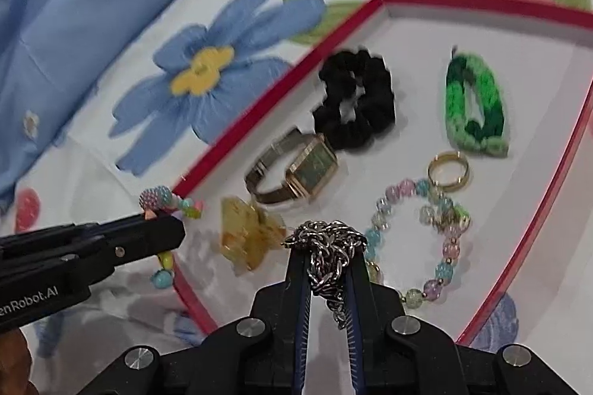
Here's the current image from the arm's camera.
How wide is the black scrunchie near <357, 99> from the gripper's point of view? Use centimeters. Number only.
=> 5.2
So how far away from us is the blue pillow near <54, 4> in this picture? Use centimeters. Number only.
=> 47.5
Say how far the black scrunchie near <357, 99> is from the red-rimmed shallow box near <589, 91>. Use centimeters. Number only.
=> 15.0
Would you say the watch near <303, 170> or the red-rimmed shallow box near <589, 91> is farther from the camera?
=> watch
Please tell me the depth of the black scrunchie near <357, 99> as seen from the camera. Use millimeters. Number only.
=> 246
